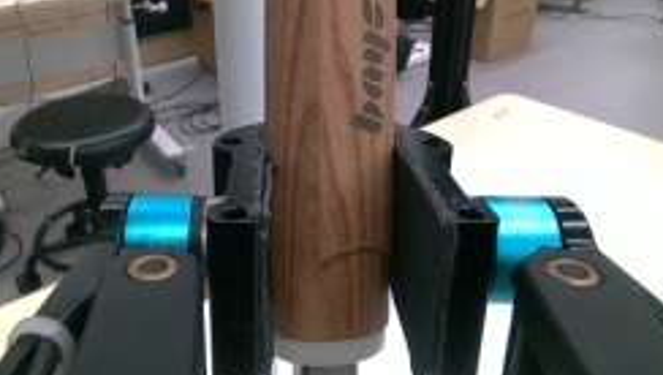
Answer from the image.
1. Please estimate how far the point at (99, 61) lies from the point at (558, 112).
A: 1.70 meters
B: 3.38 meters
A: 1.70 meters
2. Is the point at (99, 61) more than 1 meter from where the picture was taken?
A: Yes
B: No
A: Yes
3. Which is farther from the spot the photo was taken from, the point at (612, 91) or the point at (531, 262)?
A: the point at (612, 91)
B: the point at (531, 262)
A: the point at (612, 91)
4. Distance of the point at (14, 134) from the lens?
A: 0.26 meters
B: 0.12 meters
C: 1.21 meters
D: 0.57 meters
C: 1.21 meters
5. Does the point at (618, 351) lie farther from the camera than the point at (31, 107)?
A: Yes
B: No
B: No
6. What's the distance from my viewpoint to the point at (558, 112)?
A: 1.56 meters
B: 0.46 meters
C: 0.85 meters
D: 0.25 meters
C: 0.85 meters
